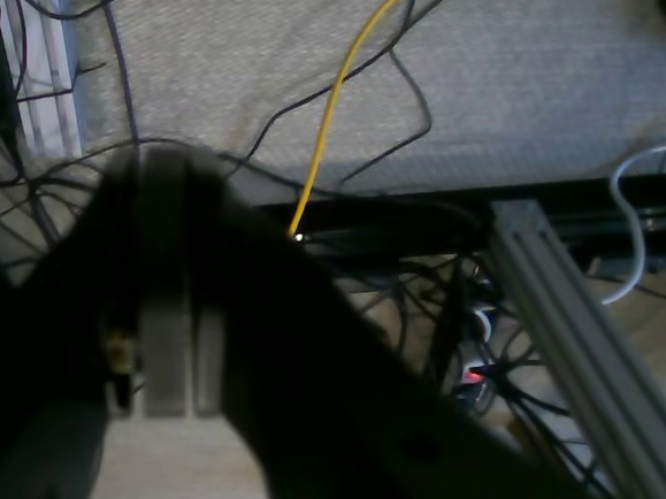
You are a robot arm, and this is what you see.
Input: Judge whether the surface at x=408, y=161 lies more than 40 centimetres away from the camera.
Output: Yes.
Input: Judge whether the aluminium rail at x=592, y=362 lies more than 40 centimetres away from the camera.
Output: Yes.
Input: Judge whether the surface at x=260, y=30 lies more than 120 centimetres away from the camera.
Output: No.
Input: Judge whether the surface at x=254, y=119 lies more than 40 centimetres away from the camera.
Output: Yes.
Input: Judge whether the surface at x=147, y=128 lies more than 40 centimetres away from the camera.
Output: Yes.
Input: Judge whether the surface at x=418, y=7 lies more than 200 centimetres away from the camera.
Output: No.
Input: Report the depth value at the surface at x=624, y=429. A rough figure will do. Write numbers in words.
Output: Seventy-one centimetres.
